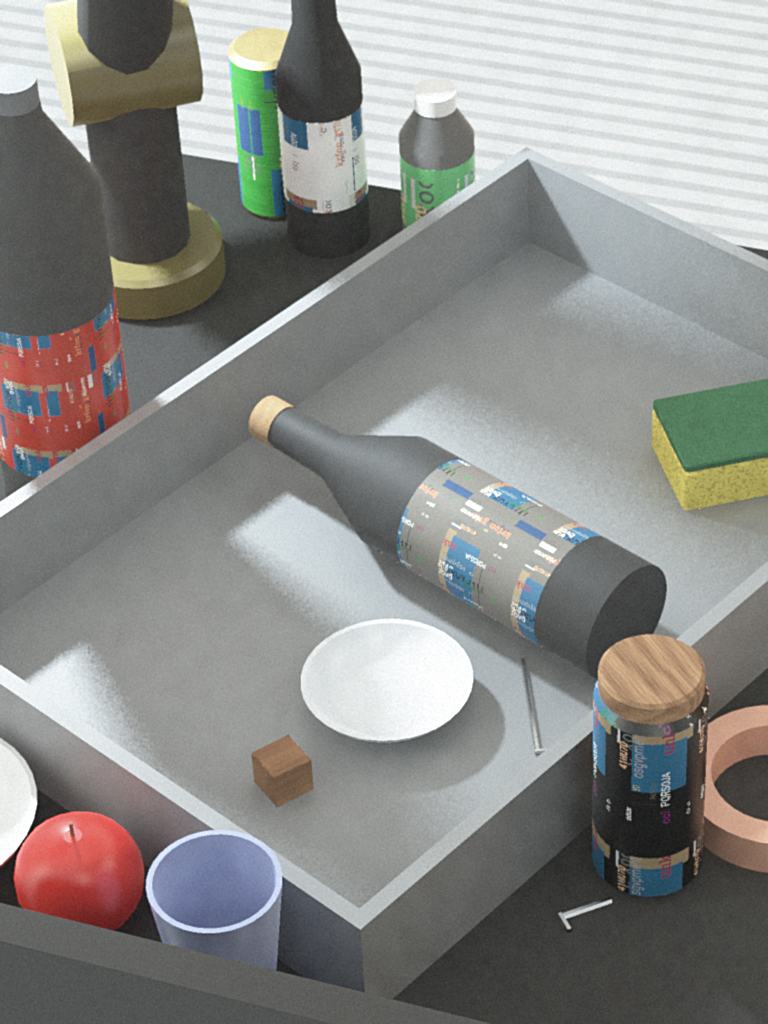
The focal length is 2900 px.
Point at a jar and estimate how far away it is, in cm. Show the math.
Location: (649, 765)
Edges: (593, 765), (705, 765)
Span in the image = 705 - 593 = 112 px
Physical span ~ 6.0 cm
Distance = focal length * physical span / span in the image = 2900 * 6.0 / 112 = 155.4 cm
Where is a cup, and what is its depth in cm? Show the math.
Location: (218, 896)
Edges: (148, 875), (280, 906)
Span in the image = sqrt((280 - 148)**2 + (906 - 875)**2) = 136 px
Physical span ~ 7.2 cm
Distance = focal length * physical span / span in the image = 2900 * 7.2 / 136 = 153.5 cm
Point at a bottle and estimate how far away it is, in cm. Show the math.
Location: (477, 536)
Edges: (422, 576), (482, 470)
Span in the image = sqrt((482 - 422)**2 + (576 - 470)**2) = 122 px
Physical span ~ 7.5 cm
Distance = focal length * physical span / span in the image = 2900 * 7.5 / 122 = 178.3 cm
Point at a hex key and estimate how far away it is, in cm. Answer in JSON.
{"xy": [530, 708], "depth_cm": 171.6}
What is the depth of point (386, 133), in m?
3.652
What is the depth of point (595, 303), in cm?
201.4
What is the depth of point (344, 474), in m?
1.803
